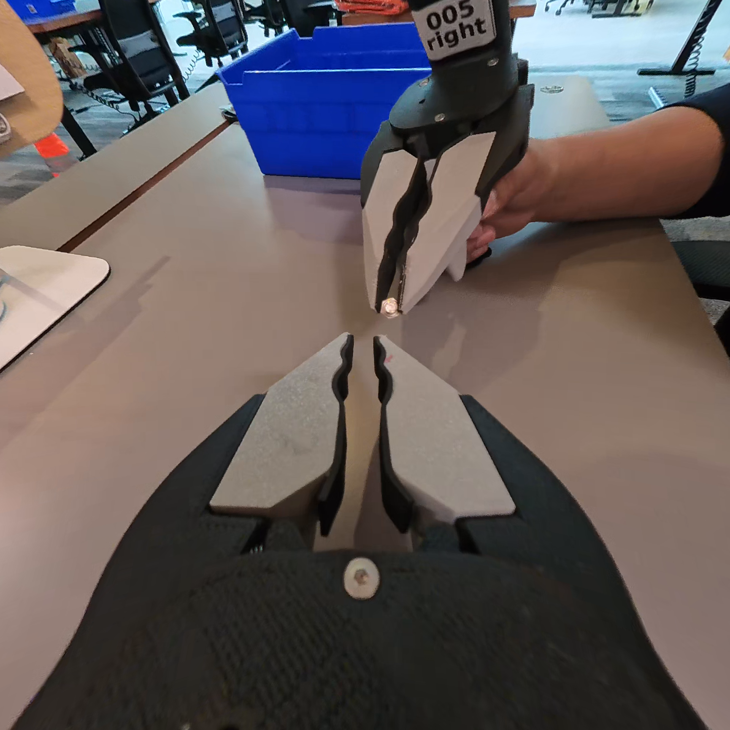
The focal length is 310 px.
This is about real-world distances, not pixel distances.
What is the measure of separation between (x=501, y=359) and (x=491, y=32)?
0.603ft

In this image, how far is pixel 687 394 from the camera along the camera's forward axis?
190 mm

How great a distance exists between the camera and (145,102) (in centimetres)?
227.2

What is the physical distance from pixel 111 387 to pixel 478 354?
26.6cm

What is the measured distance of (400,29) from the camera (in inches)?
15.69

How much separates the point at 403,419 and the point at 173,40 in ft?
17.838

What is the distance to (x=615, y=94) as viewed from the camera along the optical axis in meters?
2.561

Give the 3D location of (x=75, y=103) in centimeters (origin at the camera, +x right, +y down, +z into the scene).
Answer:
(-326.5, -294.8, 344.9)

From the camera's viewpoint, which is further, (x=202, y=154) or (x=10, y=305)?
(x=202, y=154)

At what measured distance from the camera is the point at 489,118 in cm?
16.0

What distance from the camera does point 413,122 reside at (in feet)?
0.583

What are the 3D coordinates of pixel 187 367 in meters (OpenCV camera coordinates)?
(-0.133, 0.002, 0.229)

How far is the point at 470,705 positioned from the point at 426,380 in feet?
0.242

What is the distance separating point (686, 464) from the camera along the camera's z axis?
167mm

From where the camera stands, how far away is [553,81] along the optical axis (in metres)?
0.541

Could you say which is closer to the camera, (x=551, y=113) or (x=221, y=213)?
(x=221, y=213)

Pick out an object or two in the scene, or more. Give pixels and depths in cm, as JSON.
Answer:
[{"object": "bolt", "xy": [390, 306], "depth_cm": 15.2}, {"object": "blue bin", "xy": [316, 118], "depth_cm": 32.8}, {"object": "white flat board", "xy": [39, 284], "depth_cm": 29.3}]

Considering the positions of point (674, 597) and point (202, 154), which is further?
point (202, 154)
